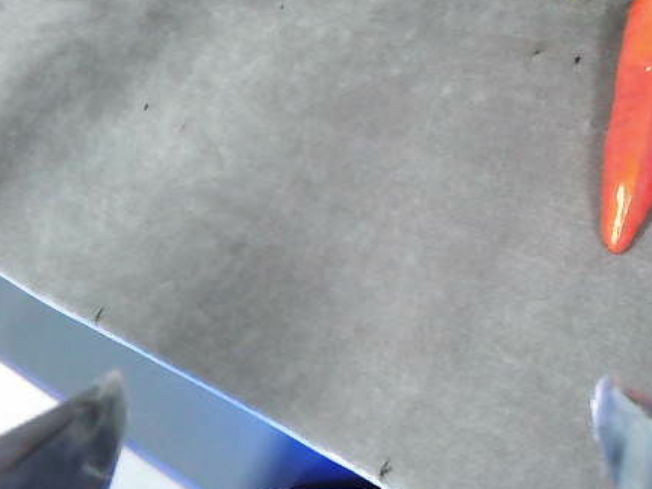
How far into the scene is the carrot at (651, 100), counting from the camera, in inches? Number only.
13

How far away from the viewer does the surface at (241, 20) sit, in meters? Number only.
0.51

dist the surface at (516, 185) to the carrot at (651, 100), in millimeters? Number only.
78

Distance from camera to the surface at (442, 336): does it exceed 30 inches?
No

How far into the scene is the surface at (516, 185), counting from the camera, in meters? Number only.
0.37

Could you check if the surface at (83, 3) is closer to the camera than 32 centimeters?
No

